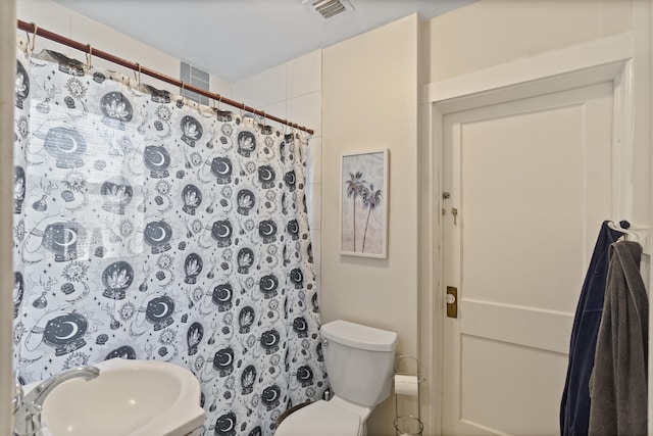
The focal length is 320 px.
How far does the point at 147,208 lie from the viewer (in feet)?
4.04

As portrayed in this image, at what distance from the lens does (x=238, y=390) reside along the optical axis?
4.95ft

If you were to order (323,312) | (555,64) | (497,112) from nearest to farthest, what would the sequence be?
(555,64) < (497,112) < (323,312)

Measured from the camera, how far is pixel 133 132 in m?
1.21

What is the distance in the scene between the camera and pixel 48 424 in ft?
2.93

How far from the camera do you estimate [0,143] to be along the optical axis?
24 cm

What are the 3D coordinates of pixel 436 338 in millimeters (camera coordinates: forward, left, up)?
(1616, -557, -612)

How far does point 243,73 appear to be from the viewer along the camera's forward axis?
7.36 feet

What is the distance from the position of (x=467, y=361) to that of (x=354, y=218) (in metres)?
0.93

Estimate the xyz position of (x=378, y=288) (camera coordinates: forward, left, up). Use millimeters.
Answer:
(1720, -278, -380)

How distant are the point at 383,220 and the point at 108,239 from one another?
1.21 m

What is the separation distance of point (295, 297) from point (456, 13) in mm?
1682

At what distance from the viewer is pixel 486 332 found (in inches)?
60.9

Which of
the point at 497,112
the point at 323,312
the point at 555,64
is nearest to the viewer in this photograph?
the point at 555,64

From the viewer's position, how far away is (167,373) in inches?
42.3

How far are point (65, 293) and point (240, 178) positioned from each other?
808mm

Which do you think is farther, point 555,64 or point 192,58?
point 192,58

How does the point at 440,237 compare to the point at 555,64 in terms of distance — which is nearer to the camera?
the point at 555,64

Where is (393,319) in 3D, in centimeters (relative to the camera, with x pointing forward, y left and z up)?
(166, -35, -53)

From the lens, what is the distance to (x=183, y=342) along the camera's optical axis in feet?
4.37

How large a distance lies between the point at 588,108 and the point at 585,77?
0.43 feet

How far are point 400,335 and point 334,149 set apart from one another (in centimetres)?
110
